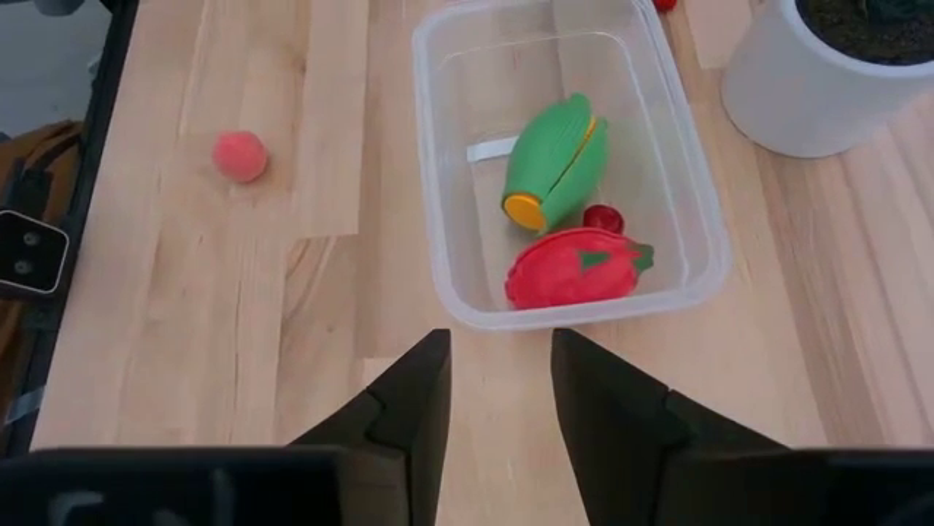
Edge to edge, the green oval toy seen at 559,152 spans 0.05 meters.
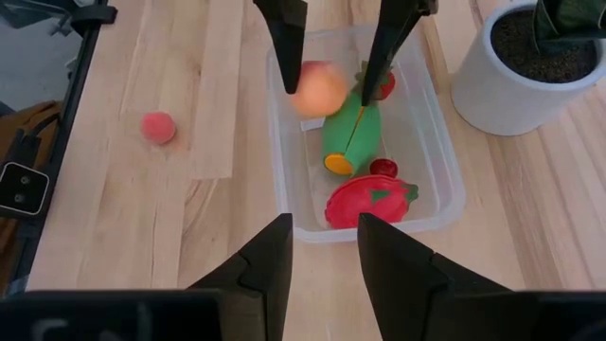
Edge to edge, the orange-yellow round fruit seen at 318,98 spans 0.04 meters.
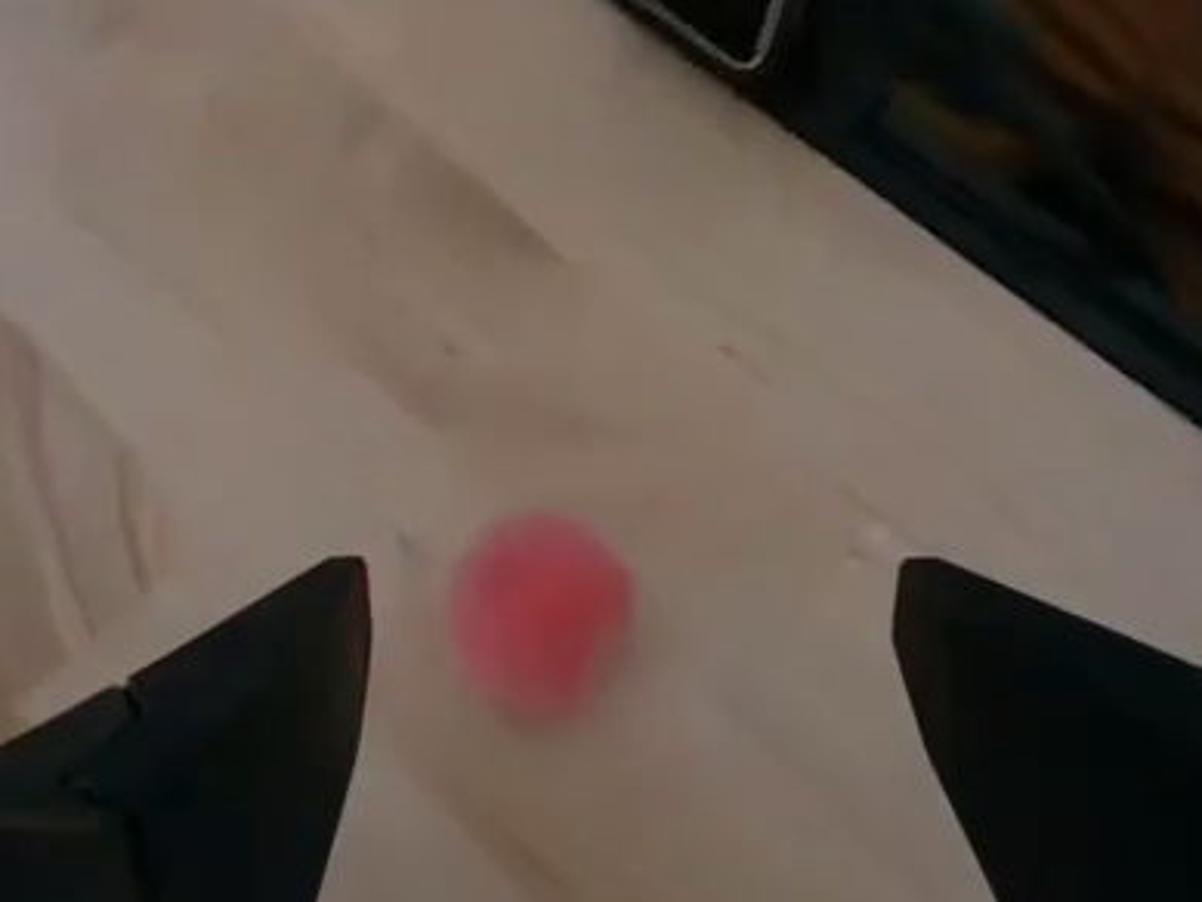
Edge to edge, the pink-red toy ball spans 0.03 meters.
